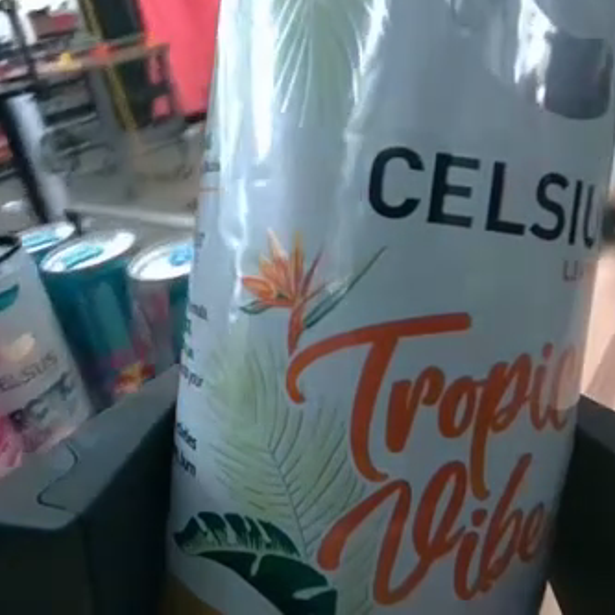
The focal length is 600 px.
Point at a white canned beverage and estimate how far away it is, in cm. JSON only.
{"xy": [422, 69], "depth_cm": 6.3}
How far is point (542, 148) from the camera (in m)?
0.07
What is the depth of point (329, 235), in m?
0.07
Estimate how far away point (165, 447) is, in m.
0.08
